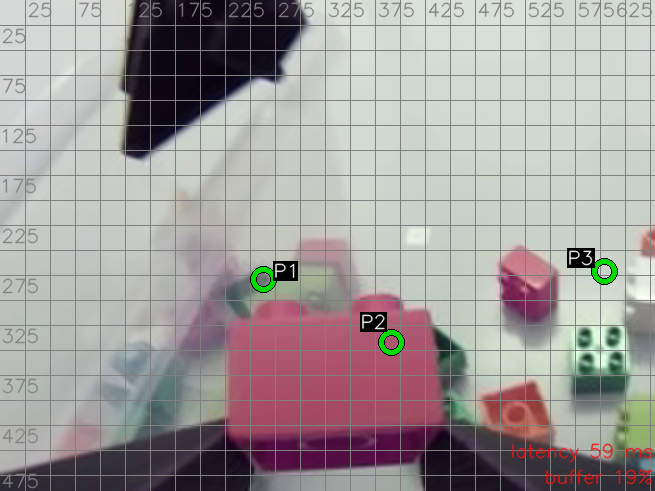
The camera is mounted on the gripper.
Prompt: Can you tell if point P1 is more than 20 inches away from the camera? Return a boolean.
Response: False

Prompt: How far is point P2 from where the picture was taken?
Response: It's 4.0 inches away.

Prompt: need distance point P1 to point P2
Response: About 7.3 inches.

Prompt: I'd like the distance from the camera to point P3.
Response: Close to 14.1 inches.

